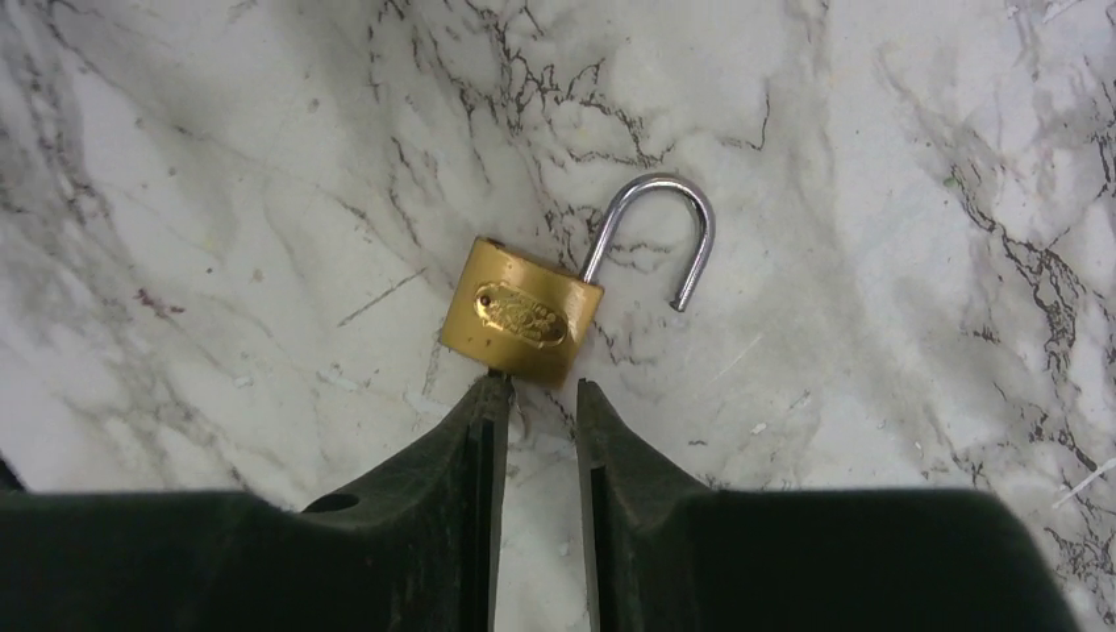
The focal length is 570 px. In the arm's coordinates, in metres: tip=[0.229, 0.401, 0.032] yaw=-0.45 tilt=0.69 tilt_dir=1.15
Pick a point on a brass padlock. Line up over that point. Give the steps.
Brass padlock: pixel (521, 306)
Spot straight below the gripper: (542, 385)
Gap right in the image ≈ -0.005 m
Gap up in the image ≈ 0.021 m
Image right, in the arm's axes = (cos(yaw), sin(yaw)) = (cos(-0.45), sin(-0.45)) = (0.900, -0.435)
Image up, in the arm's axes = (-sin(yaw), cos(yaw)) = (0.435, 0.900)
Move = gap right × image right + gap up × image up = -0.005 × (0.900, -0.435) + 0.021 × (0.435, 0.900) = (0.005, 0.021) m
Target = tip + move = (0.229, 0.401) + (0.005, 0.021) = (0.234, 0.422) m
Distance to move = √(0.005² + 0.021²) = 0.022 m
Lined up to begin with (within 0.02 m)? 0.022 ≥ 0.02, so no
